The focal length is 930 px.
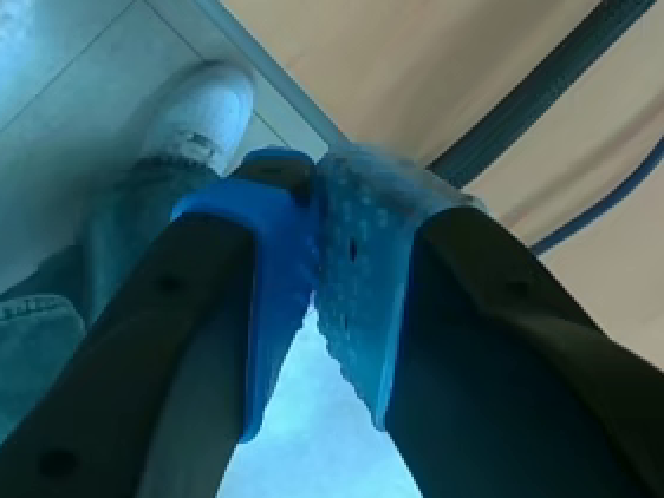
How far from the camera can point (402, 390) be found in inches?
4.47

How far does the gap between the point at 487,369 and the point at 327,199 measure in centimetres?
4.2

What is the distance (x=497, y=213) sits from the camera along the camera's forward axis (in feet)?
1.28

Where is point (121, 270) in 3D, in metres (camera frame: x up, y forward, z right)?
(-0.019, 0.845, -0.193)

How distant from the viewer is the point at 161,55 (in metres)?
1.07

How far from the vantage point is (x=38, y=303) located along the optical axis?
0.69 metres

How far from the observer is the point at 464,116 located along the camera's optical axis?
370 mm

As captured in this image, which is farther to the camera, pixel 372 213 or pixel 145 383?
pixel 372 213

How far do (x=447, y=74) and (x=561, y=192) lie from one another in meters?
0.07

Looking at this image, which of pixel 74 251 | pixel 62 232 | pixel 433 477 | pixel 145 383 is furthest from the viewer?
pixel 62 232

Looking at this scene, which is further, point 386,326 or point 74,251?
point 74,251

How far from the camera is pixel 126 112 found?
1093 millimetres

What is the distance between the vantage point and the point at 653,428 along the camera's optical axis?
0.08 m

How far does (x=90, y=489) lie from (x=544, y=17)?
0.32 m

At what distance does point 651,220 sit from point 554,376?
33.3 cm

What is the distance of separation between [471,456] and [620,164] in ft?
1.01

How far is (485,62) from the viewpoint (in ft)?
1.19

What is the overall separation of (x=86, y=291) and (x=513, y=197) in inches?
20.79

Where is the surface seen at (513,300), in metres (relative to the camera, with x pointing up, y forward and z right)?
(-0.005, 0.094, 0.018)

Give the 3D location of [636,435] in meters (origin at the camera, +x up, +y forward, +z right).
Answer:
(-0.014, 0.075, 0.023)

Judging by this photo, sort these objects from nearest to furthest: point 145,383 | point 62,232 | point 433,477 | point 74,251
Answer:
1. point 145,383
2. point 433,477
3. point 74,251
4. point 62,232

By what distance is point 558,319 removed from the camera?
0.09 metres

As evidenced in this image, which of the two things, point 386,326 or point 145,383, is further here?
point 386,326
